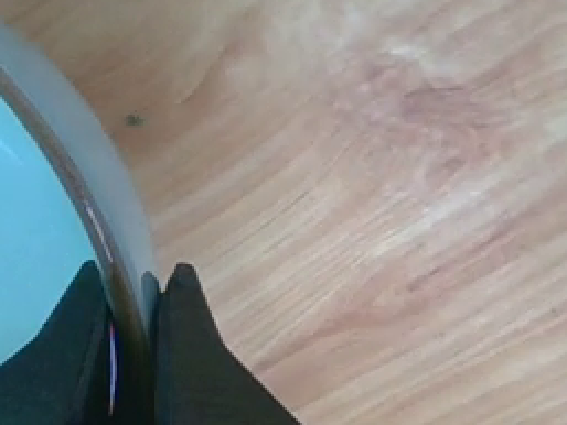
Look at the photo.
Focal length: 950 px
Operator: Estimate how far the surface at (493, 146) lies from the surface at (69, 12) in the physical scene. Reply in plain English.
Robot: Roughly 12 centimetres in a straight line.
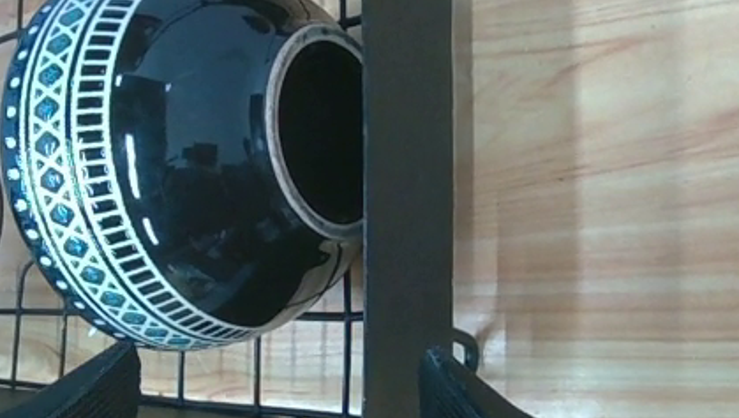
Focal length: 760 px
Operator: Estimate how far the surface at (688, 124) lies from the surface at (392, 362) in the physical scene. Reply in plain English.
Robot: Roughly 10 centimetres in a straight line.
